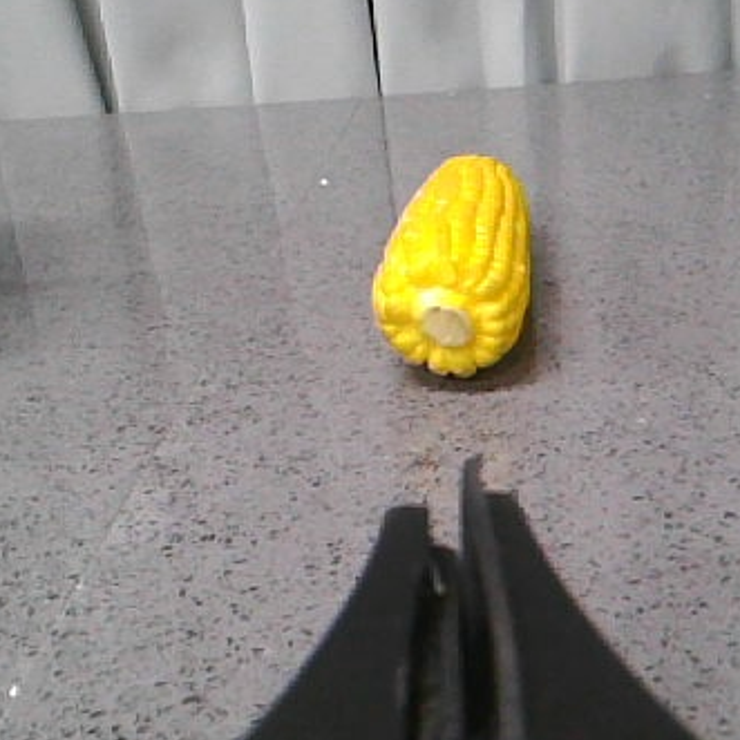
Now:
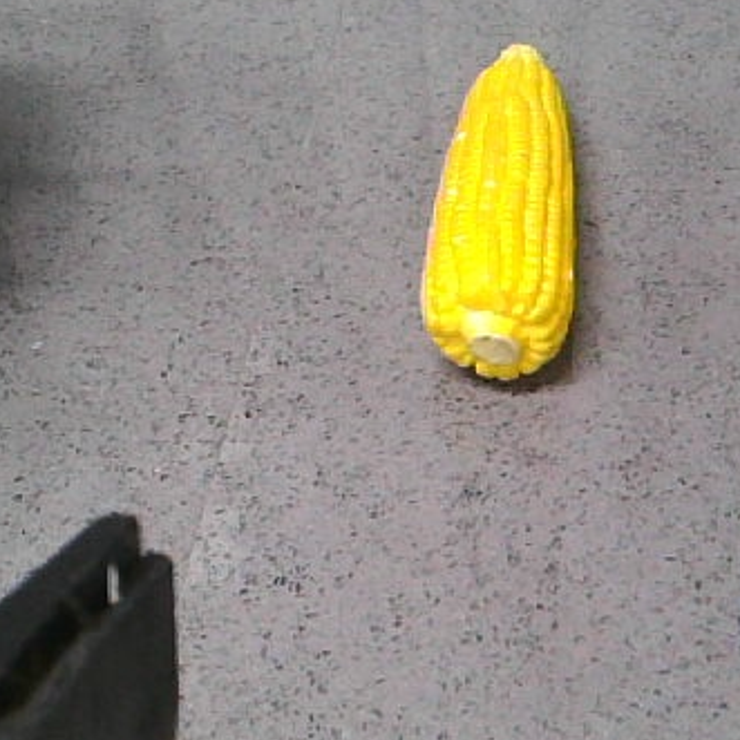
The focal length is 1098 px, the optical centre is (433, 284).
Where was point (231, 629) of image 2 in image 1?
[148, 577]
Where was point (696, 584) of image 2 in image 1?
[666, 514]
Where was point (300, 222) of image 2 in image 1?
[261, 298]
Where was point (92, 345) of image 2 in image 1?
[37, 386]
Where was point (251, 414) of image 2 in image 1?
[194, 422]
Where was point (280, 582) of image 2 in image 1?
[208, 538]
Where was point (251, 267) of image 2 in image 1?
[208, 328]
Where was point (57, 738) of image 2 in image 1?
on the gripper
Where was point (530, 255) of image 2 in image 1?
[480, 242]
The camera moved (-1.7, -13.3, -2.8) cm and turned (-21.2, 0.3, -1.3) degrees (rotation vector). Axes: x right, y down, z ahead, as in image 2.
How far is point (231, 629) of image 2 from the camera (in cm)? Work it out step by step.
Same point in image 1: (148, 577)
Lens distortion: small
Without the rotation = (148, 577) rotated by (21.2, -0.3, 1.3) degrees = (148, 157)
Disparity in y = 157 - 629 = -472 px
Pixels from centre = 157 - 284 = -127 px
Depth = (focal length * move down - pixels from centre * move ahead) / disparity = (1098 * (-13.3) - (-127) * (-2.8)) / (-472) = (-14603.4 - 355.6) / (-472) = -14959 / (-472) = 31.7 cm
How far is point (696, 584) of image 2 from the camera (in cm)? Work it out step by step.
Same point in image 1: (666, 514)
Lens distortion: small
Without the rotation = (666, 514) rotated by (21.2, -0.3, 1.3) degrees = (657, 108)
Disparity in y = 108 - 584 = -476 px
Pixels from centre = 108 - 284 = -176 px
Depth = (focal length * move down - pixels from centre * move ahead) / disparity = (1098 * (-13.3) - (-176) * (-2.8)) / (-476) = (-14603.4 - 492.8) / (-476) = -15096.2 / (-476) = 31.7 cm
